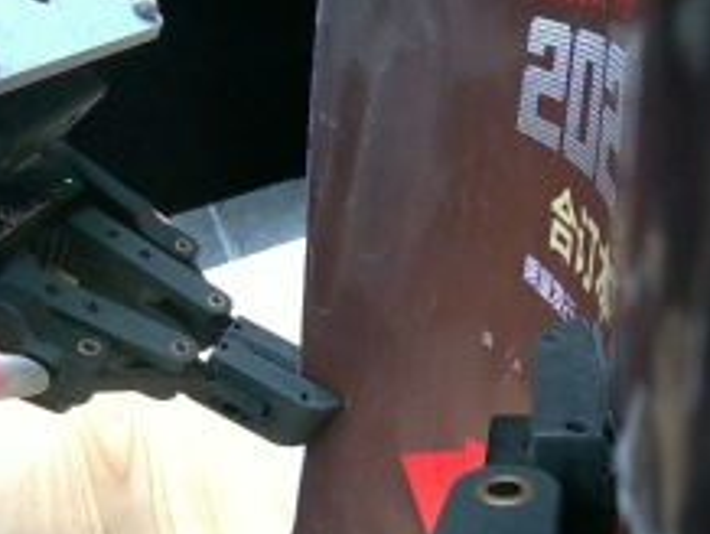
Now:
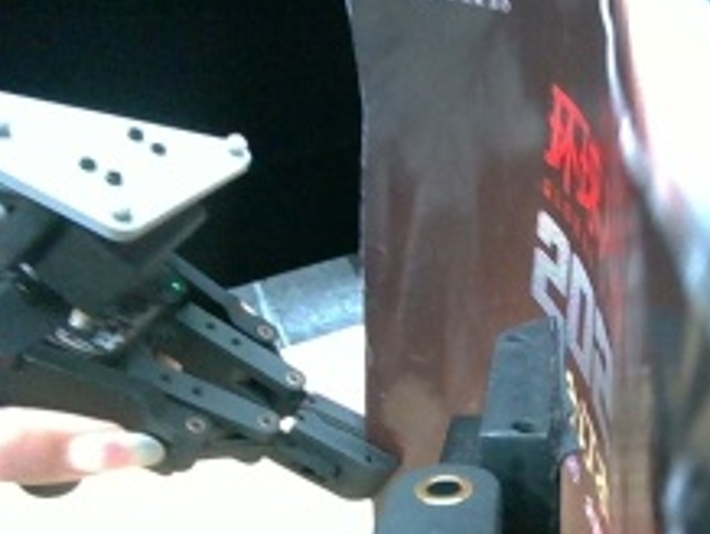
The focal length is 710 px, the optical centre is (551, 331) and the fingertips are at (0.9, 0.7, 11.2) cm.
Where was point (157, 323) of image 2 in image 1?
[46, 227]
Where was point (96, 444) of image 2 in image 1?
out of view
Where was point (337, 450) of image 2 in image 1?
[267, 386]
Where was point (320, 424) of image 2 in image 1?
[247, 355]
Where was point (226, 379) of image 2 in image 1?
[133, 298]
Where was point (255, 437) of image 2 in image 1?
[165, 366]
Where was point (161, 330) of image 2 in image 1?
[50, 236]
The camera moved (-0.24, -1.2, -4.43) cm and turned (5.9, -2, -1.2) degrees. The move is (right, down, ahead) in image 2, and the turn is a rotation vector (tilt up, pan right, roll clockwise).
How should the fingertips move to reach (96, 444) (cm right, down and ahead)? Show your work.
In image 1: out of view, so can't triangulate
Depth by eye ≈ 21.4 cm
Right of the camera ≈ -13.9 cm
Down from the camera ≈ 3.4 cm
Offset = (right, down, depth) − fingertips = (-13.9, 3.4, 21.4) − (0.9, 0.7, 11.2) = (-14.8, 2.7, 10.2) cm
Would the fingertips close on that exact spot? no
